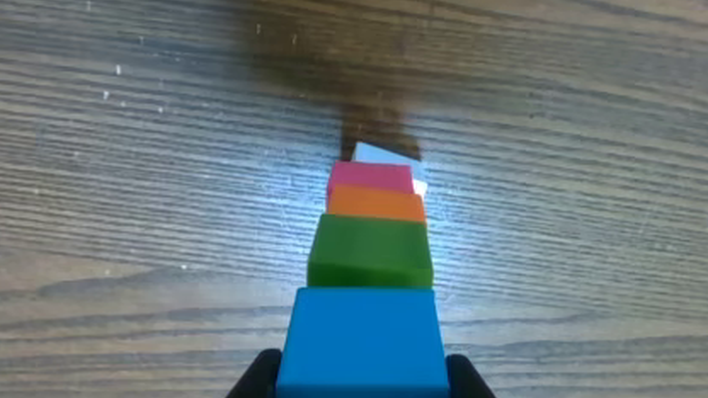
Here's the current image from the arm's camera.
Euclidean distance the green cube near (371,252) to the orange cube near (375,203) = 24mm
point (487,152) to point (673,21) straight line = 77mm
further back: the blue cube near (363,386) or the orange cube near (375,203) = the orange cube
